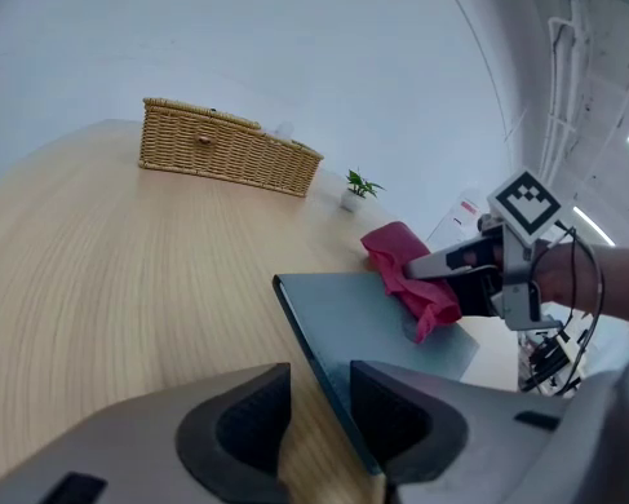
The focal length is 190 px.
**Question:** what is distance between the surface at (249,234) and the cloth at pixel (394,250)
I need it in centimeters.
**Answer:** About 18.0 cm, straight-line.

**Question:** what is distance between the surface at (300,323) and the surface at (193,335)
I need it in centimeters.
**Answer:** About 7.1 cm, straight-line.

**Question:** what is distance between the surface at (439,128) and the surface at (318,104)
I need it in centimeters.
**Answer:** About 93.8 cm, straight-line.

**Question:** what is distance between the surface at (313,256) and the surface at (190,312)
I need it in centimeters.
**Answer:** About 14.6 cm, straight-line.

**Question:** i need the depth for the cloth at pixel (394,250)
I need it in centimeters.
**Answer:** 24.2 cm.

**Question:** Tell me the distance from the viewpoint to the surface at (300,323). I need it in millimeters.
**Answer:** That's 132 mm.

